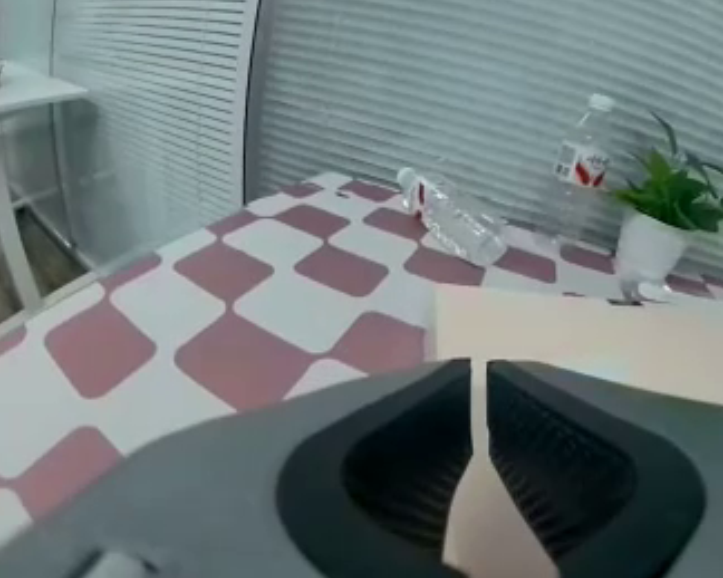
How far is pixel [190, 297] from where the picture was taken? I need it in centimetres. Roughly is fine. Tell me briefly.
30 centimetres.
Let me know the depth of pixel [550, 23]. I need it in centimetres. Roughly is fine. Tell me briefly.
The depth is 32 centimetres.
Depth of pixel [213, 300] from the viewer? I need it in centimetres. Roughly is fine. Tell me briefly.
Estimated at 31 centimetres.
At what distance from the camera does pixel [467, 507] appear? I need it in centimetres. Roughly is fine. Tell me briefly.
Pixel [467, 507] sits about 12 centimetres away.
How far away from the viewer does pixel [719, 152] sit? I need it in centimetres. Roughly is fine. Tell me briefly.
29 centimetres, roughly.
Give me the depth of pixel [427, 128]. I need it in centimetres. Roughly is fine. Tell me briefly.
Its depth is about 50 centimetres.
